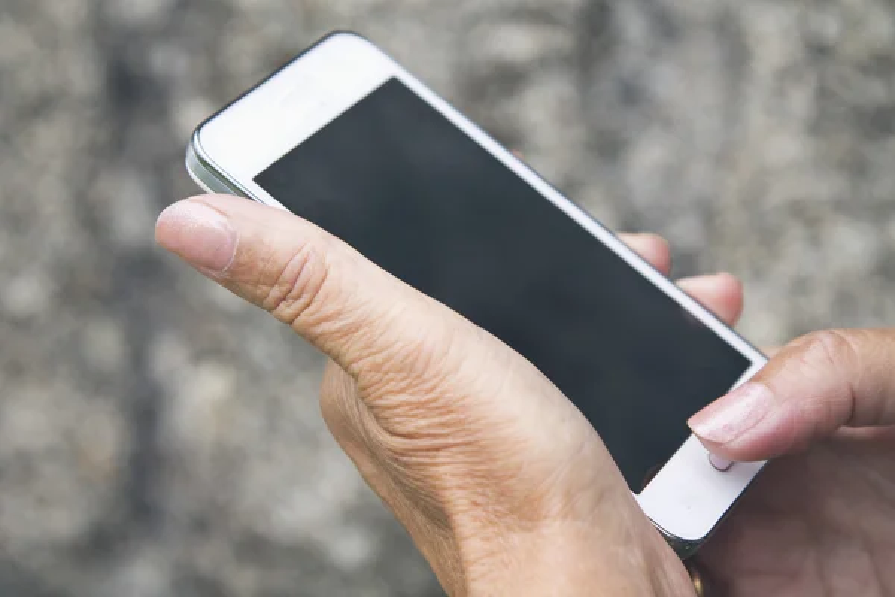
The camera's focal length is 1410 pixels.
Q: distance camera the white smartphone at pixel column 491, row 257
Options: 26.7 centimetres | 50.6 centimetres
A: 26.7 centimetres
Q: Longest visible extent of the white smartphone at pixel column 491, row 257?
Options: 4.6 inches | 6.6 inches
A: 4.6 inches
